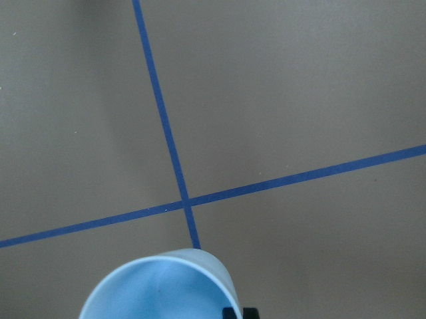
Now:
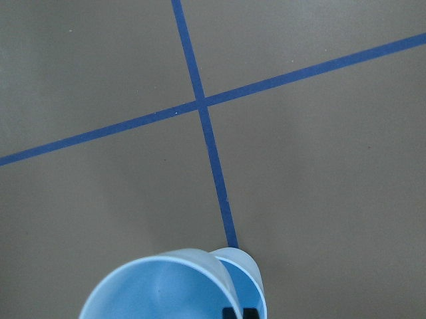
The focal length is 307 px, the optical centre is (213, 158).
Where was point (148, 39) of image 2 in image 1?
[142, 144]
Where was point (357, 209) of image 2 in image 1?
[310, 299]
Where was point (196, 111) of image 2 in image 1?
[182, 209]
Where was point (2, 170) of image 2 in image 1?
[25, 246]
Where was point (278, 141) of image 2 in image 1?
[248, 239]
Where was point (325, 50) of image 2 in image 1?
[286, 165]
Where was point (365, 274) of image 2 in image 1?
out of view
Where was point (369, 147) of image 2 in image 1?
[320, 249]
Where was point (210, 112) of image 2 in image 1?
[194, 210]
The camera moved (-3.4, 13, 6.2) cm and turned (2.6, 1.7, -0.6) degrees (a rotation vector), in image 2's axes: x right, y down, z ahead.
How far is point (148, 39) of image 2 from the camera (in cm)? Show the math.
In image 1: (142, 144)
Lens distortion: small
Corrected for the turn = (142, 144) rotated by (-2.6, -1.7, 0.6) degrees = (132, 157)
Parallax in y = 157 - 39 = 118 px
Pixels from centre = 157 - 158 = -1 px
Depth = (focal length * move down - pixels from centre * move ahead) / parallax = (307 * 13 - (-1) * 6.2) / 118 = (3991 - (-6.2)) / 118 = 3997.2 / 118 = 33.9 cm
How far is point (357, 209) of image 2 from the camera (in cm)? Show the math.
In image 1: (310, 299)
Lens distortion: small
Corrected for the turn = (310, 299) rotated by (-2.6, -1.7, 0.6) degrees = (301, 316)
Parallax in y = 316 - 209 = 107 px
Pixels from centre = 316 - 158 = 158 px
Depth = (focal length * move down - pixels from centre * move ahead) / parallax = (307 * 13 - 158 * 6.2) / 107 = (3991 - 979.6) / 107 = 3011.4 / 107 = 28.1 cm
